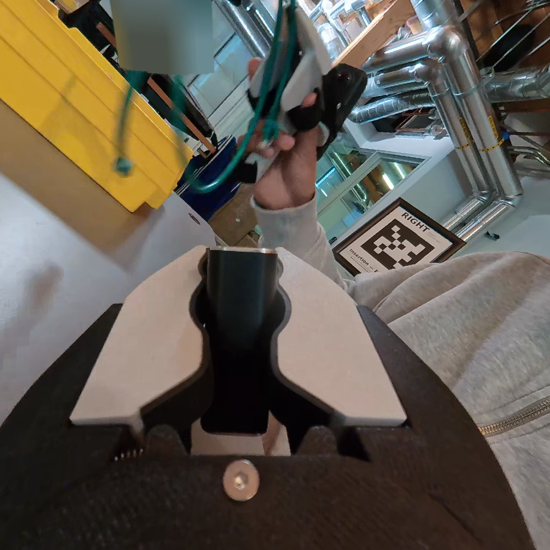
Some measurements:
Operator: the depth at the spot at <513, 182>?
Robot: Estimated at 283.4 cm.
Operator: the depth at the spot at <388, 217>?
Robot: Estimated at 103.9 cm.
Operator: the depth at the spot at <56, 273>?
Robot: Estimated at 19.1 cm.
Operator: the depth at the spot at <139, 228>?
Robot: Estimated at 36.3 cm.
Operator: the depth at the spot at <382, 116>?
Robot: Estimated at 373.1 cm.
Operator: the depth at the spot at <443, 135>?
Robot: Estimated at 336.8 cm.
